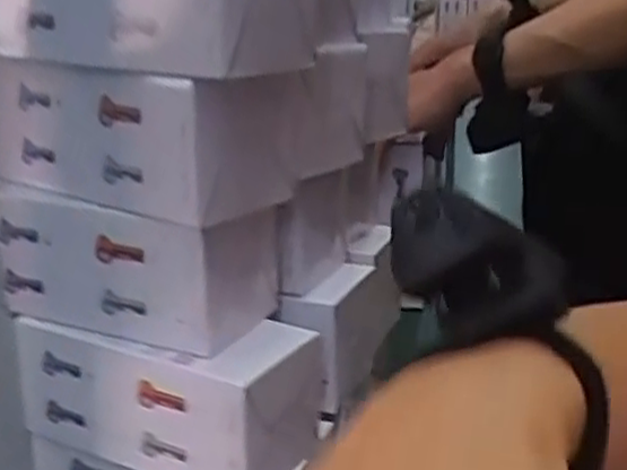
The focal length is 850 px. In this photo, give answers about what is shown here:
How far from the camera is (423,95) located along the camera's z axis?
739 millimetres

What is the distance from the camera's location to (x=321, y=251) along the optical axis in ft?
1.691

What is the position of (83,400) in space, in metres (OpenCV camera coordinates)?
(-0.125, 0.090, 0.460)

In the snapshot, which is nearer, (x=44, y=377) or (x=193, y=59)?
(x=193, y=59)

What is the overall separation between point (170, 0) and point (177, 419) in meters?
0.205

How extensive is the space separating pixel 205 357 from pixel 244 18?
169 millimetres

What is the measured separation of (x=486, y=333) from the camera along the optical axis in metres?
0.243

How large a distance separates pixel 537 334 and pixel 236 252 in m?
0.219

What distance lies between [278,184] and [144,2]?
11.1 cm

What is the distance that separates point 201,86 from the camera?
14.29 inches

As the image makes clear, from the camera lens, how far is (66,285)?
1.479ft

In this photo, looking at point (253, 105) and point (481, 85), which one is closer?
point (253, 105)

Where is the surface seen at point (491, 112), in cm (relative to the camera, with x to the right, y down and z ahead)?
(15.6, -10.7, 73.9)

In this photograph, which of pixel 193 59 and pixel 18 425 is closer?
pixel 193 59

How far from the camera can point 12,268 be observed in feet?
1.521

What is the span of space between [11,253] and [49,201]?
39 millimetres

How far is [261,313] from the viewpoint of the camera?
0.470m

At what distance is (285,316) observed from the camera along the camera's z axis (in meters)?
0.478

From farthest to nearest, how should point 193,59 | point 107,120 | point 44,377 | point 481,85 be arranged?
point 481,85
point 44,377
point 107,120
point 193,59

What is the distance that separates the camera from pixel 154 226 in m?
0.409

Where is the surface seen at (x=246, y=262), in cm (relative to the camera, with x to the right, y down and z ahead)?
(-3.5, 1.5, 44.6)

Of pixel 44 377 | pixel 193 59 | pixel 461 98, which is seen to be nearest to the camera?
pixel 193 59

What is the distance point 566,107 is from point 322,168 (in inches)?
14.06
